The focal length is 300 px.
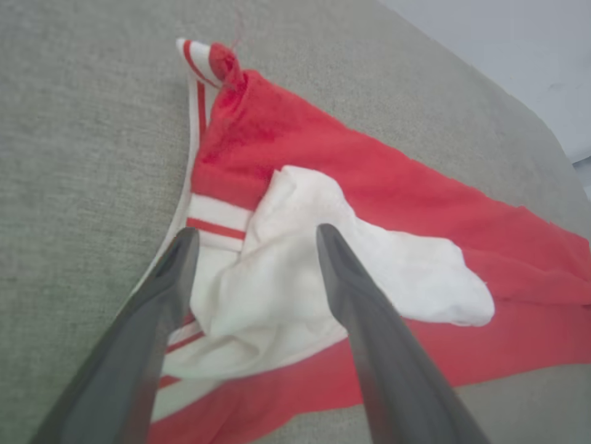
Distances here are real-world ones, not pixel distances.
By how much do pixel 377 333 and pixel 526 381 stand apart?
0.279 m

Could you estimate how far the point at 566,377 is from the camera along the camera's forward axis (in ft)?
0.979

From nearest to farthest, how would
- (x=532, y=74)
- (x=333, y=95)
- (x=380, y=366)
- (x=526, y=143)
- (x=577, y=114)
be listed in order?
(x=380, y=366) → (x=333, y=95) → (x=526, y=143) → (x=532, y=74) → (x=577, y=114)

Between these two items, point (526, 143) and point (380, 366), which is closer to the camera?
point (380, 366)

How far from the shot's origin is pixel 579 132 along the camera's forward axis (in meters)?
0.943

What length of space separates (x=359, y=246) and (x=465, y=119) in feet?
0.870

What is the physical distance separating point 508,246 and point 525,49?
62.7 centimetres

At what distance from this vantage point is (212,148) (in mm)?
125

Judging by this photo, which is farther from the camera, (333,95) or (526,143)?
(526,143)

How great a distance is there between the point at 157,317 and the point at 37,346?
0.068m

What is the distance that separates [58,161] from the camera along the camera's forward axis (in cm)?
11.3

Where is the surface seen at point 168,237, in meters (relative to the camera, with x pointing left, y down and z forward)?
(0.054, 0.007, 0.127)

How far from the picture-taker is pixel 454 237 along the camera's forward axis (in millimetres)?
237

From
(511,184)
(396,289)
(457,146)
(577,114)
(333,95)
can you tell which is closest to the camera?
(396,289)

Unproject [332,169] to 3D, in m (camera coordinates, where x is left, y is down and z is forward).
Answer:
(-0.021, -0.030, 0.176)

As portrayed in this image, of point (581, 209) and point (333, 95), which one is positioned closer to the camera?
point (333, 95)

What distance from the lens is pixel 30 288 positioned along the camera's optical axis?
9.9 cm

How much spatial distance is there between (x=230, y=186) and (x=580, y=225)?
50.1cm

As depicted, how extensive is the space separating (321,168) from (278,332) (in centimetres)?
9.1

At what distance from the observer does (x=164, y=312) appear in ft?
0.238

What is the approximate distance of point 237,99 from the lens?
5.02 inches

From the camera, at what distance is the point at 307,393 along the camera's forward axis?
14.2 cm

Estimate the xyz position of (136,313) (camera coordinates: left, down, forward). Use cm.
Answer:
(3.6, 2.1, 6.7)
